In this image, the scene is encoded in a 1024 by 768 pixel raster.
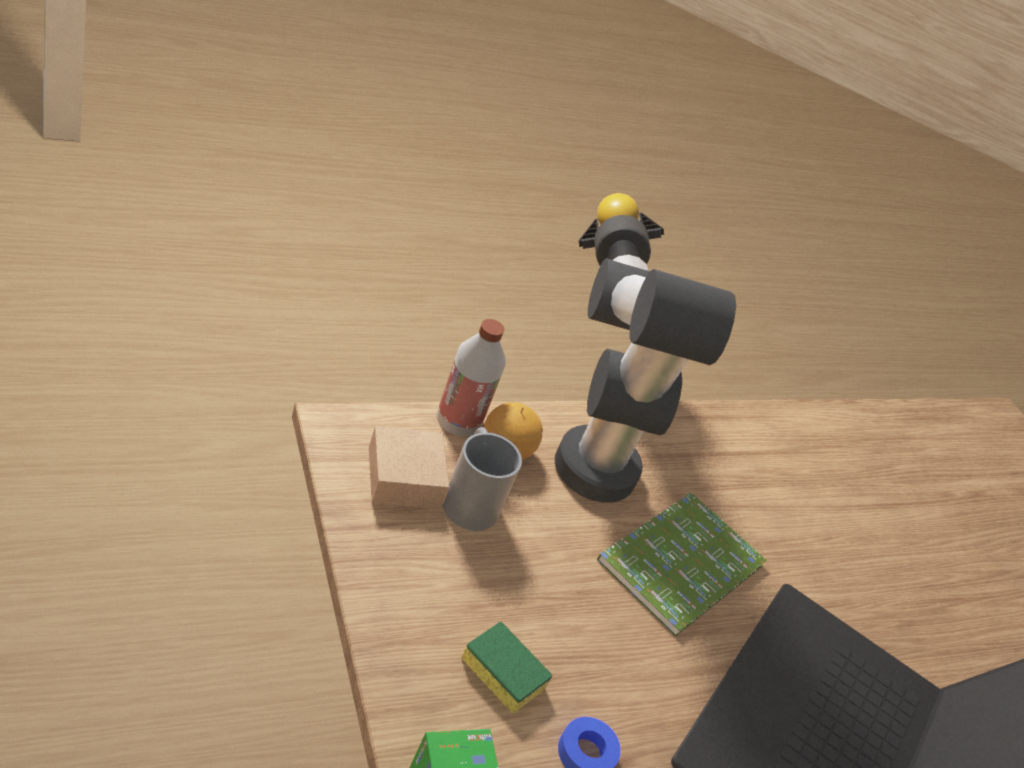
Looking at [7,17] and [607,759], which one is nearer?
[607,759]

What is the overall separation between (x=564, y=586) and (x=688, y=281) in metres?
0.394

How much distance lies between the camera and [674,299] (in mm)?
1241

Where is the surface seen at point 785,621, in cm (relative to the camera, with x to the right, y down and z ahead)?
(34.1, 29.6, 139.6)

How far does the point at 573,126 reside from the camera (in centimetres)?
349.7

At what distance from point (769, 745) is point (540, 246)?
1.883m

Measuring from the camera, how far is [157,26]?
10.525 ft

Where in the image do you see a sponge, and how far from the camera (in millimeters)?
[506,666], 1208 millimeters

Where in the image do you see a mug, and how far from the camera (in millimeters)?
(478, 489), 1323 millimeters

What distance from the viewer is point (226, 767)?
1693 mm

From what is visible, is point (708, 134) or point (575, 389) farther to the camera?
point (708, 134)

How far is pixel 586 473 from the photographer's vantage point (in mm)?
1451

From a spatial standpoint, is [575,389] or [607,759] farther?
[575,389]

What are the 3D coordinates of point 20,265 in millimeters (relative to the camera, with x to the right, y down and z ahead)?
(-1030, -248, 2344)

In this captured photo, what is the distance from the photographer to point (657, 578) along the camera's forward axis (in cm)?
138.5

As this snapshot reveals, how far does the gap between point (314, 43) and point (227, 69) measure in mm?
357

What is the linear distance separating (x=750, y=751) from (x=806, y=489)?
47.8 cm

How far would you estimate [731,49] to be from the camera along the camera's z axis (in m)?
4.326

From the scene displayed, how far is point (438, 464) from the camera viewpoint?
137.7cm
